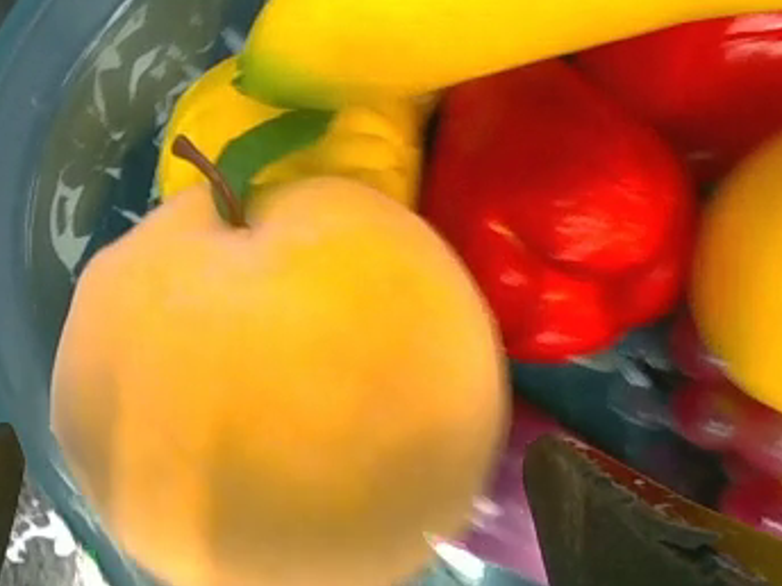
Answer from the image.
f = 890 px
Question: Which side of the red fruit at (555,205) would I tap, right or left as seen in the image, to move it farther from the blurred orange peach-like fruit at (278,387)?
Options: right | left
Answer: left

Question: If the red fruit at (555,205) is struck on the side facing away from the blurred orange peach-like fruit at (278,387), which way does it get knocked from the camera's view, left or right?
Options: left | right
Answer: left

